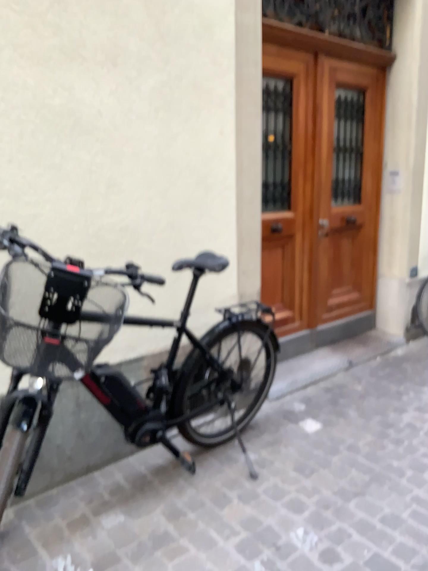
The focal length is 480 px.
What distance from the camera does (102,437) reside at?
233 centimetres

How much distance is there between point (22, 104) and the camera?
1.87 meters

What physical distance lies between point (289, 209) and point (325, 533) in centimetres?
211

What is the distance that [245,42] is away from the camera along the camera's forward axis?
8.27ft

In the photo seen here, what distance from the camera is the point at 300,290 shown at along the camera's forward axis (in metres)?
3.57

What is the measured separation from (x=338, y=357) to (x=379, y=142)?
1.73 meters

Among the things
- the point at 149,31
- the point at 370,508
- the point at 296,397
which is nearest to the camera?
the point at 370,508

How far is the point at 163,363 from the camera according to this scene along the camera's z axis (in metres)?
2.19

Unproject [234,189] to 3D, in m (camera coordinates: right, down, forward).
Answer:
(0.10, -0.51, 2.63)

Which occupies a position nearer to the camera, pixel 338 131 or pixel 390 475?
pixel 390 475

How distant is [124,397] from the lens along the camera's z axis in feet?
6.38

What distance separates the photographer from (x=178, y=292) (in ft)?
8.04

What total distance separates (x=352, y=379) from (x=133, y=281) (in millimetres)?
1968

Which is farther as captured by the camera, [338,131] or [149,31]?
[338,131]

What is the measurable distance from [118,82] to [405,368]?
2665 mm

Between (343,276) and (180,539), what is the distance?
8.50 ft

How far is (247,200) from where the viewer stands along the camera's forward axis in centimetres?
271

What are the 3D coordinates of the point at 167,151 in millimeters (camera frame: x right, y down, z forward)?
(-229, -635, 2320)

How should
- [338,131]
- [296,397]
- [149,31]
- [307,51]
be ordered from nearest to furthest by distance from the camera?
[149,31]
[296,397]
[307,51]
[338,131]

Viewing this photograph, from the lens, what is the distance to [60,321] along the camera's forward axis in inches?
55.2

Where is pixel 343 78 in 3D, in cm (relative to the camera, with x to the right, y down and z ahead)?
(94, -150, 351)

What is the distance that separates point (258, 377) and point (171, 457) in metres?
0.69

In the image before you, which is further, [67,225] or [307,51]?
[307,51]
